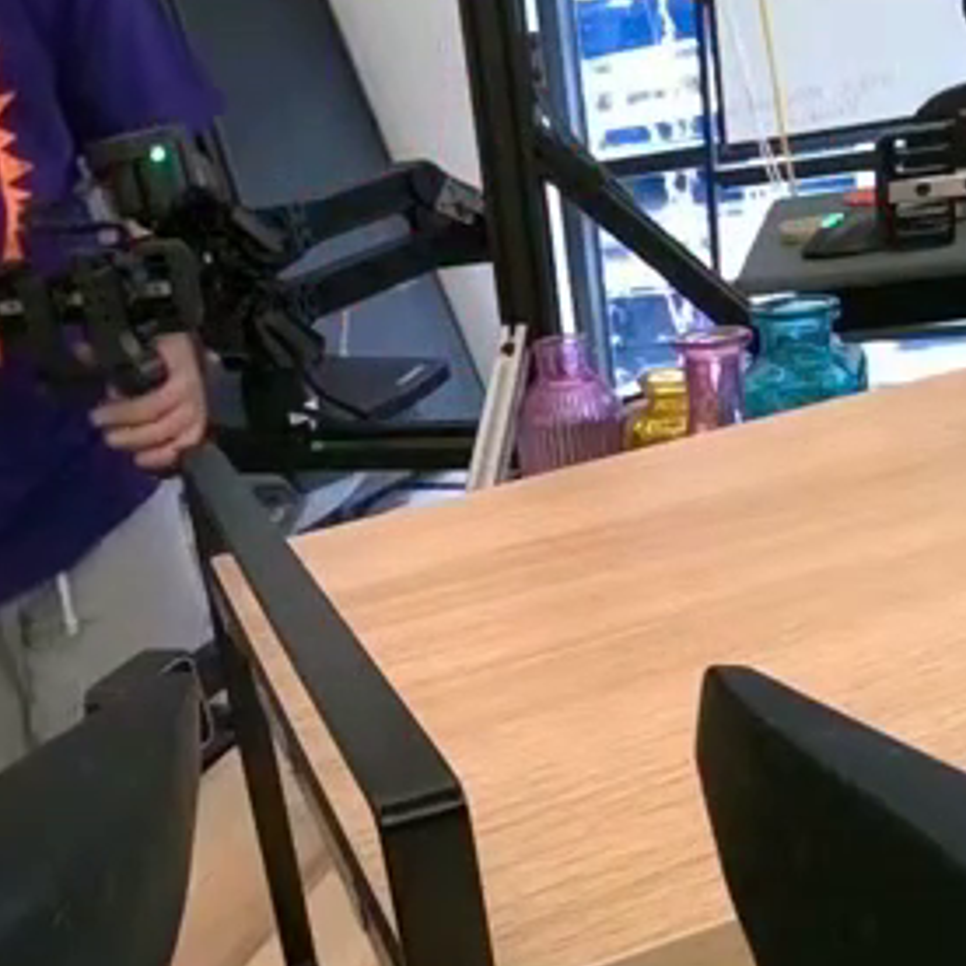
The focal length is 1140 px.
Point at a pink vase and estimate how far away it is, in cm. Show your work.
Pixel: (572, 411)
Edges: (523, 406), (617, 406)
Apparent size = 617 - 523 = 94 px
Physical size ≈ 5.4 cm
Distance from the camera = focal length · physical size / apparent size = 1140 · 5.4 / 94 = 65.5 cm
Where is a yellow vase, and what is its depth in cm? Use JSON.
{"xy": [663, 379], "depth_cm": 61.5}
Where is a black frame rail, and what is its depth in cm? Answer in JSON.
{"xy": [432, 939], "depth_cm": 13.5}
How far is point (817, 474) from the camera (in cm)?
29.5
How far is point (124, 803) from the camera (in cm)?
7.9
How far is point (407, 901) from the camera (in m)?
0.133
